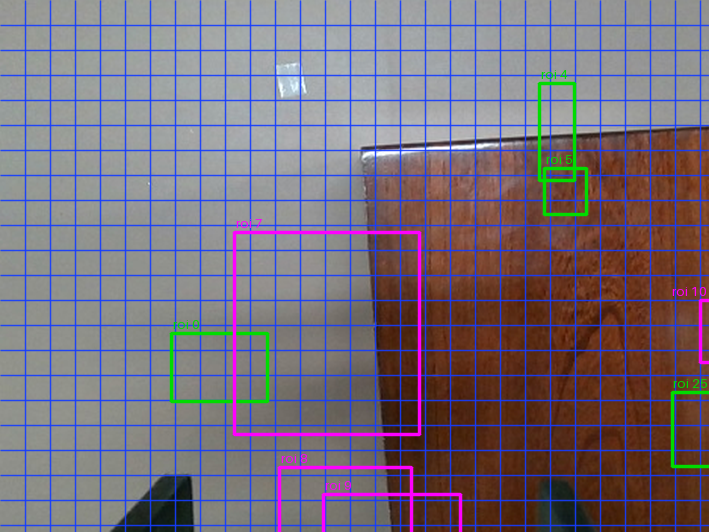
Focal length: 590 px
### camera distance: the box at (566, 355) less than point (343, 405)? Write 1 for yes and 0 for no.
1

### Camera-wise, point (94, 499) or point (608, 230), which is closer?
Point (608, 230) is nearer.

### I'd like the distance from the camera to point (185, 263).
I'd estimate 58.3 cm.

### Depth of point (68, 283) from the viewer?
About 58.6 cm from the camera.

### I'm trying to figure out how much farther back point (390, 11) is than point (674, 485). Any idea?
Roughly 15.0 cm farther from the camera.

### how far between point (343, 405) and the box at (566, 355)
It's about 28.2 cm.

